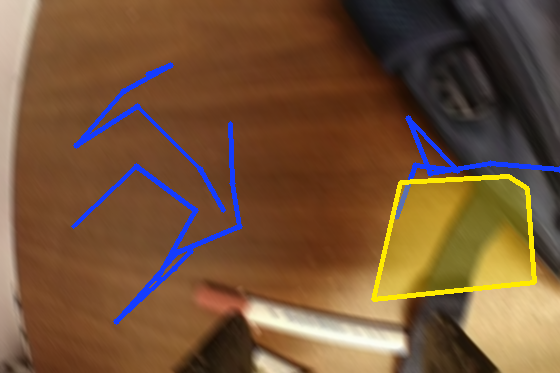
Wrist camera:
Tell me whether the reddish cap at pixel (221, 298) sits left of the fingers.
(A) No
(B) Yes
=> (B)
